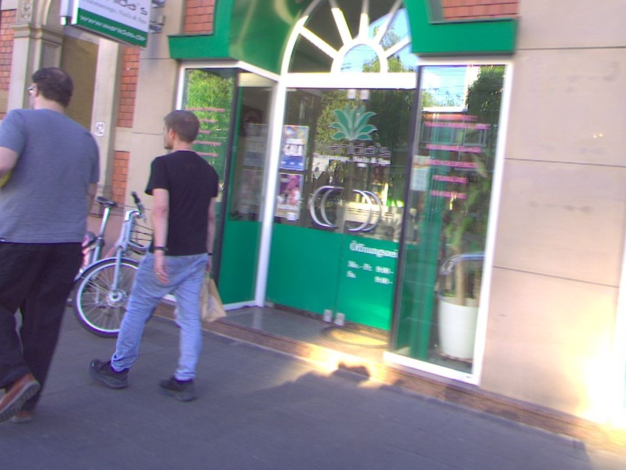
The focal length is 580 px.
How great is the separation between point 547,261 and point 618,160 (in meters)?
0.76

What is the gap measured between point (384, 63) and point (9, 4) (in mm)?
5404

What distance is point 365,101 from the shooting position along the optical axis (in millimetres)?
5238

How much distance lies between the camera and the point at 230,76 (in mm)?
5784

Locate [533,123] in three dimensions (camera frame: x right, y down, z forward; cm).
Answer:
(147, -72, 366)

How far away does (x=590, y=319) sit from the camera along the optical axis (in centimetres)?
344

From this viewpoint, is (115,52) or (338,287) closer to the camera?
(338,287)

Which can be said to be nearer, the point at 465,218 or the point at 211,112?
the point at 465,218

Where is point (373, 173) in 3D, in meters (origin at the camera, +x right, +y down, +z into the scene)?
(1.05, -1.02, 9.88)

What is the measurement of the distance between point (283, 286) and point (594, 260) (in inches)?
125

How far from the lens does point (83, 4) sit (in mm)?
5311

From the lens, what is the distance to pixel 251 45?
5.48 metres

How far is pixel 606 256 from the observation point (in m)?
3.41

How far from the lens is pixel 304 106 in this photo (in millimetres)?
8953

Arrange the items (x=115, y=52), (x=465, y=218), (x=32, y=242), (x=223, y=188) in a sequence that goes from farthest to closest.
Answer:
(x=115, y=52) > (x=465, y=218) > (x=223, y=188) > (x=32, y=242)

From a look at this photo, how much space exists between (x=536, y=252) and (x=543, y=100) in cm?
98

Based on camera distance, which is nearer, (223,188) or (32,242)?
(32,242)

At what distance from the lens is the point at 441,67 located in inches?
163

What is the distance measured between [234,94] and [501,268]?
9.86ft

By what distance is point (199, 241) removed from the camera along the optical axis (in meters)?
3.84

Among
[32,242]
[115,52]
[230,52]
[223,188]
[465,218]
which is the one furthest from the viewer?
[115,52]

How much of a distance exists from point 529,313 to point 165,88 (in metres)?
4.09

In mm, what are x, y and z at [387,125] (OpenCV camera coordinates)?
(1340, -1880, 10232)
